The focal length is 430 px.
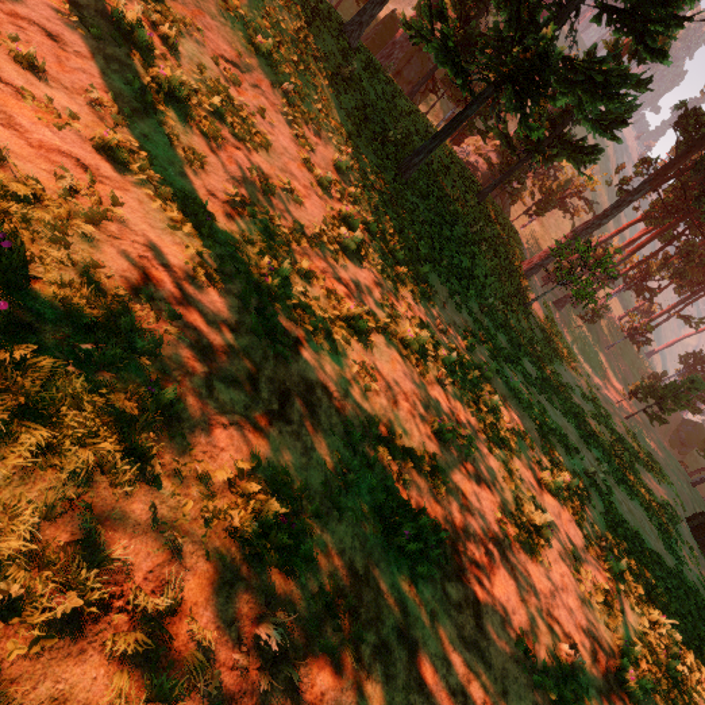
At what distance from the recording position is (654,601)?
1239 cm

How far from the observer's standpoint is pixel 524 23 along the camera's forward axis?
15.2m

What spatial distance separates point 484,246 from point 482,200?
550 cm

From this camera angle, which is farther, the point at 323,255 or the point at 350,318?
the point at 323,255

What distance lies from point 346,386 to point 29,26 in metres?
7.00

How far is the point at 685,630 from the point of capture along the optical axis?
1290 centimetres

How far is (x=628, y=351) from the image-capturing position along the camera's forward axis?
57.6 metres

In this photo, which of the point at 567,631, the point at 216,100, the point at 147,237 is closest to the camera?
the point at 147,237

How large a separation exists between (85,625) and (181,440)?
61.9 inches

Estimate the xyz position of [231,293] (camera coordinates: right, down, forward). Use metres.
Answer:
(-1.72, -0.83, 6.16)

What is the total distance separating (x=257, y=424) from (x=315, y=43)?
15.6 metres

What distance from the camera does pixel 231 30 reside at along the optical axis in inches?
457

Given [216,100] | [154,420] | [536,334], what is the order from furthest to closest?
[536,334] > [216,100] > [154,420]

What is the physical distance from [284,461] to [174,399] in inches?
55.2

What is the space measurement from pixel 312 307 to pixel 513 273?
22.6m

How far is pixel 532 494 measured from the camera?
406 inches

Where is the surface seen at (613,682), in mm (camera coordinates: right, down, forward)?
(4833, 6108, 7854)

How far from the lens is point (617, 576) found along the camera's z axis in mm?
11469

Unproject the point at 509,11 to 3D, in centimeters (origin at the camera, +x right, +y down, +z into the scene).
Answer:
(525, -1136, 1462)

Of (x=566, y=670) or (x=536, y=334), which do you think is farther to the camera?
(x=536, y=334)

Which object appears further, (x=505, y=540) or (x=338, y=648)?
(x=505, y=540)

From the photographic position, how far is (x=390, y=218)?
14955 millimetres

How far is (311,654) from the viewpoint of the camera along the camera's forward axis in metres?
3.60
